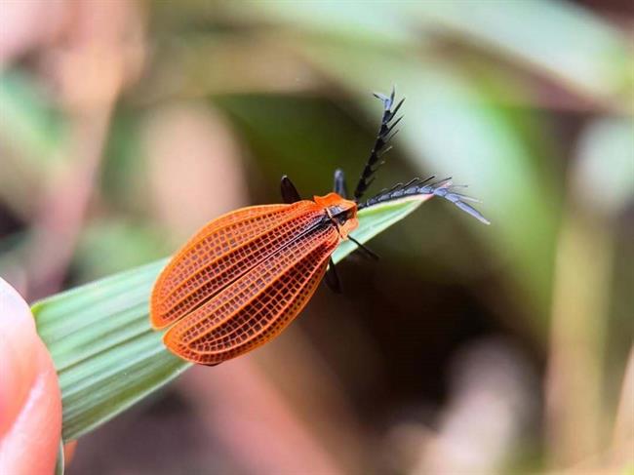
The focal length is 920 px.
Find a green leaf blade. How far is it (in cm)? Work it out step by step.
Pixel: (128, 339)
Endpoints: (58, 372), (429, 196)
Span in pixels = √((429 - 58)² + (372 - 196)²) = 411 px
Physical span ≈ 2.2 cm
Depth = focal length × physical span / span in pixels = 920 × 2.2 / 411 = 4.9 cm
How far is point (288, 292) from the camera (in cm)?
4.9
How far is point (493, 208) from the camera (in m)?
0.07
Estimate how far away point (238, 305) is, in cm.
4.8
